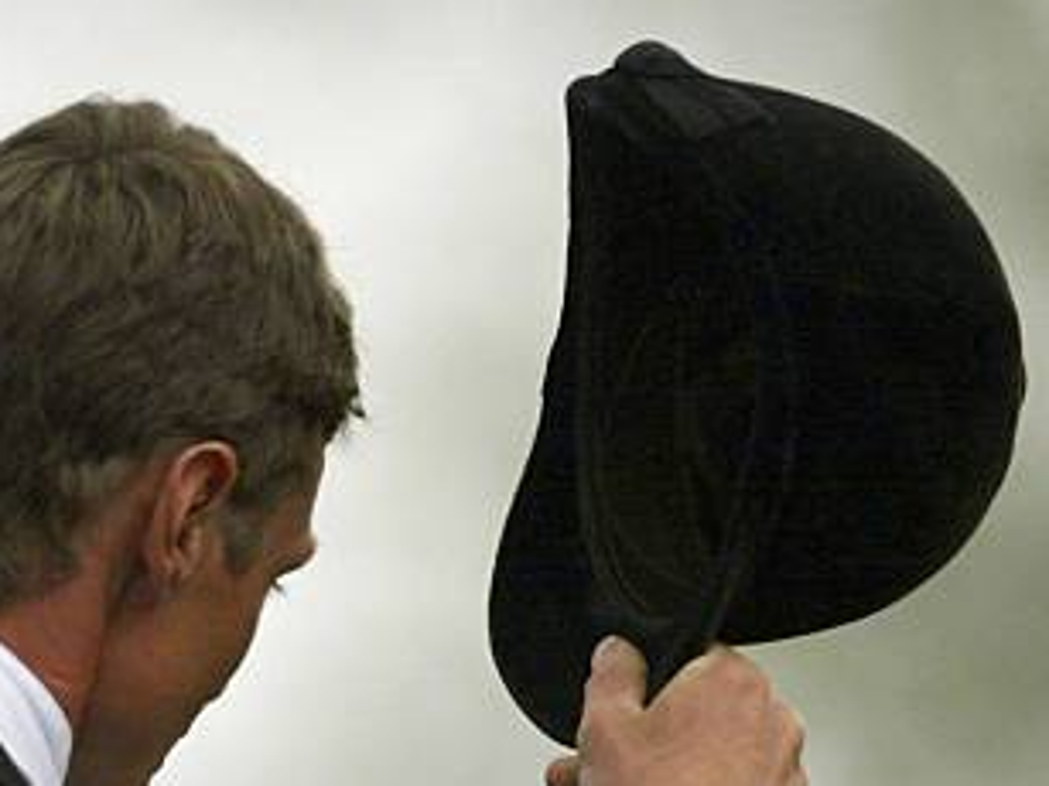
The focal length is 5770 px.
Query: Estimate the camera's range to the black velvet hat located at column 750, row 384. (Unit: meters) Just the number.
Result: 2.35
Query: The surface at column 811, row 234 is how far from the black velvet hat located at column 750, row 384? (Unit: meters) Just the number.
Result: 0.08
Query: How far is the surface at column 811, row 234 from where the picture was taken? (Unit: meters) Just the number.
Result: 2.30
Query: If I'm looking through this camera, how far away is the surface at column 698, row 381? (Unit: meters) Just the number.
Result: 2.39
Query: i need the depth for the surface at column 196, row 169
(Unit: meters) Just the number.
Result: 2.21
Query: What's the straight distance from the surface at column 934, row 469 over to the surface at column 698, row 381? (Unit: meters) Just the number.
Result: 0.11
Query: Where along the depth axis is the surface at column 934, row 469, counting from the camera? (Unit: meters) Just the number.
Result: 2.33
